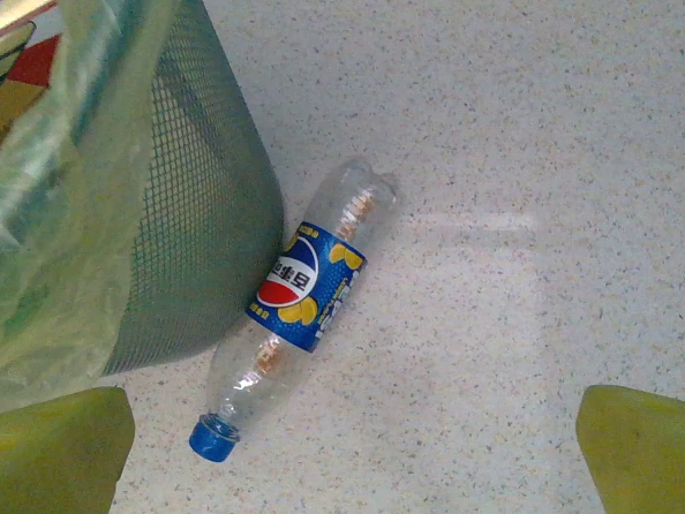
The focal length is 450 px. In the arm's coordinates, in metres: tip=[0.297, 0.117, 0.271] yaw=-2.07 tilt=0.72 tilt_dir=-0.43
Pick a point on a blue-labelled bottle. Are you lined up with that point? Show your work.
Blue-labelled bottle: at (305, 289)
Going straight down, the gripper lands at: (374, 376)
Offset right in the image ≈ -0.045 m
Offset up in the image ≈ 0.057 m
Image right, in the arm's axes = (cos(yaw), sin(yaw)) = (cos(-2.07), sin(-2.07)) = (-0.479, -0.878)
Image up, in the arm's axes = (-sin(yaw), cos(yaw)) = (0.878, -0.479)
Move = offset right · image right + offset up · image up = -0.045 · (-0.479, -0.878) + 0.057 · (0.878, -0.479) = (0.072, 0.012) m
New position = tip + move = (0.297, 0.117) + (0.072, 0.012) = (0.369, 0.129) m
Length of the move = √(0.072² + 0.012²) = 0.073 m
Lined up (within 0.02 m)? 0.073 ≥ 0.02, so no
